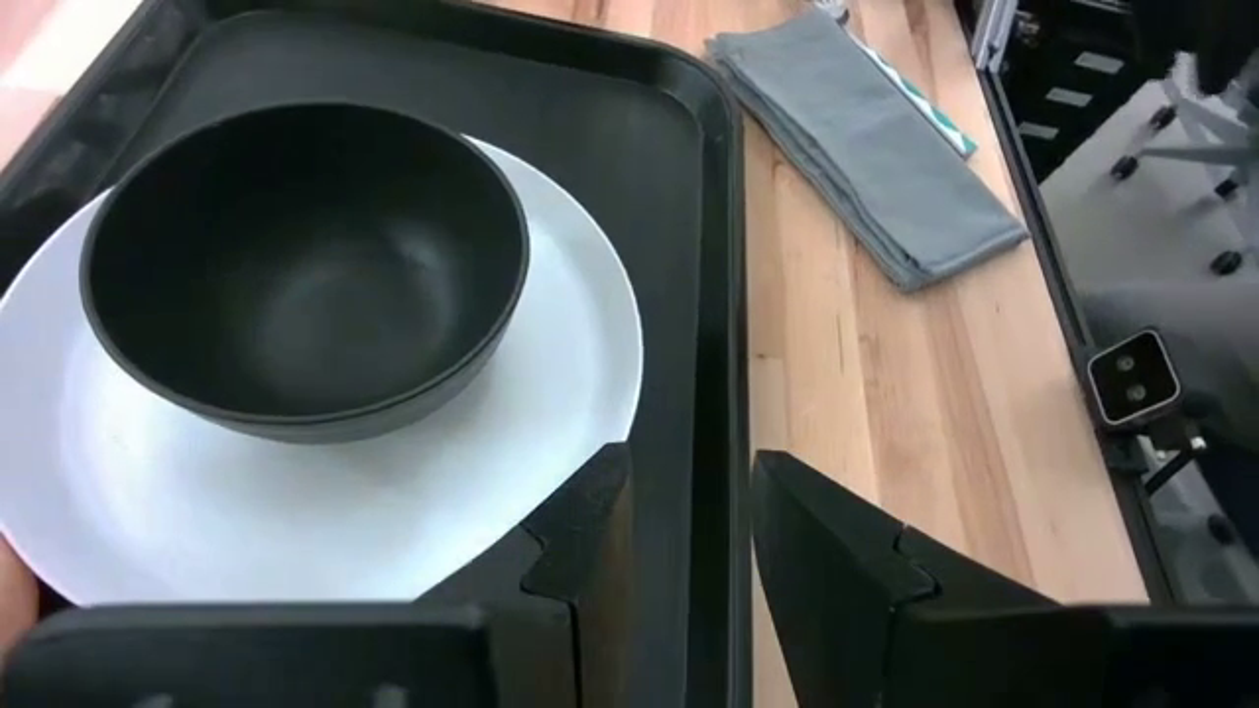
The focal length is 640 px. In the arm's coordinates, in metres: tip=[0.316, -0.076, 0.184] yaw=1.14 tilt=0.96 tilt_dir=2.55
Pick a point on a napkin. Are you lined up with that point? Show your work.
Napkin: at (864, 136)
Going straight down, the gripper lands at: (569, 649)
Error right in the picture ≈ 0.186 m
Error up in the picture ≈ 0.333 m
Picture right, in the arm's axes = (cos(yaw), sin(yaw)) = (cos(1.14), sin(1.14)) = (0.418, 0.909)
Picture up, in the arm's axes = (-sin(yaw), cos(yaw)) = (-0.909, 0.418)
Move = error right × picture right + error up × picture up = 0.186 × (0.418, 0.909) + 0.333 × (-0.909, 0.418) = (-0.225, 0.308) m
Target = tip + move = (0.316, -0.076) + (-0.225, 0.308) = (0.091, 0.232) m
Distance to move = √((-0.225)² + 0.308²) = 0.381 m
Lined up (within 0.02 m)? 0.381 ≥ 0.02, so no
